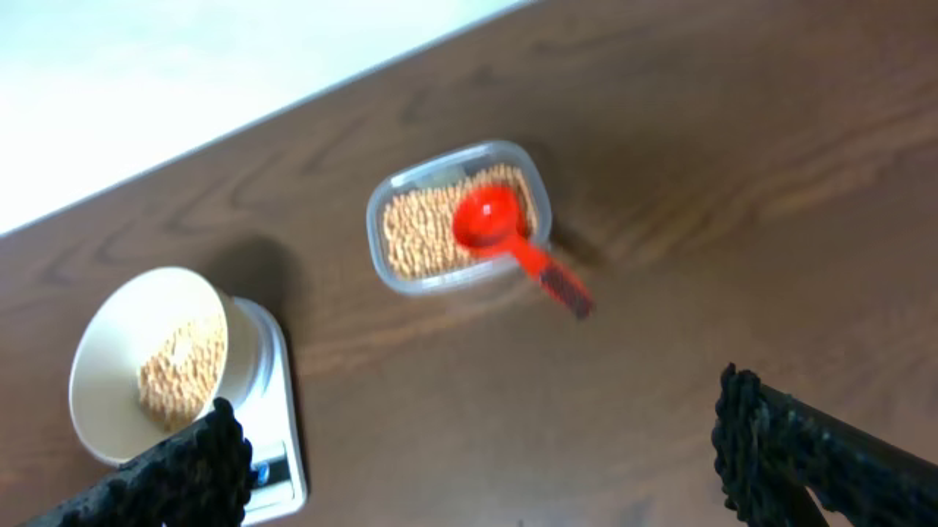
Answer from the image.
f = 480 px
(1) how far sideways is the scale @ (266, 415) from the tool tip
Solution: 7.5 in to the left
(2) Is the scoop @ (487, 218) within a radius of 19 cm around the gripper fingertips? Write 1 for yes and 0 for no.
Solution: 0
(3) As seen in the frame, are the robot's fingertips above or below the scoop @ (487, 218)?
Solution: below
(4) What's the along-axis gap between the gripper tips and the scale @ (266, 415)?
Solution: 10.9 in
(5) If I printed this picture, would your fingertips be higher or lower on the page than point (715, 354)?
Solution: lower
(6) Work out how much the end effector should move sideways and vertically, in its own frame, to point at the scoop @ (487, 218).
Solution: 0.7 in to the right / 2.8 in down
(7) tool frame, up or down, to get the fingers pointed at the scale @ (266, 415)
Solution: down
